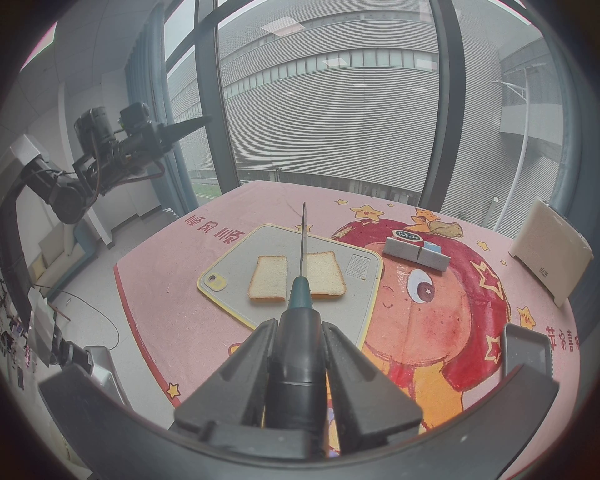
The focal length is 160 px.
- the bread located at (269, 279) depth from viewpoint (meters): 0.226
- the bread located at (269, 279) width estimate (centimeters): 5.0
